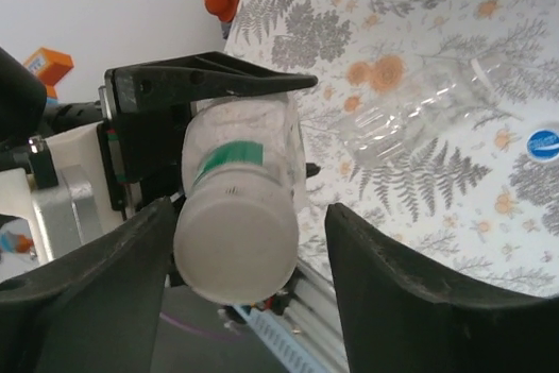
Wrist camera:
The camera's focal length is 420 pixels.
> Who's farther from the camera here, the blue cap at (548, 143) or the white cap at (235, 247)?
the blue cap
> In the real world, how wide is the white cap at (235, 247)?
3.8cm
> How far from the camera would you say the bottle is?
18.0cm
